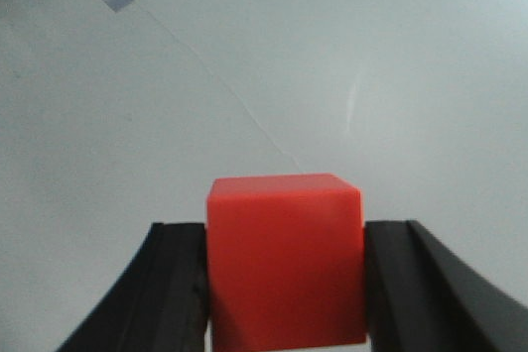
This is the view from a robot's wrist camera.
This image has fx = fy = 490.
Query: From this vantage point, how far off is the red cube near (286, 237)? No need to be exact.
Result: 10 centimetres.
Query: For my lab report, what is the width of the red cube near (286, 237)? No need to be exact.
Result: 3 centimetres.
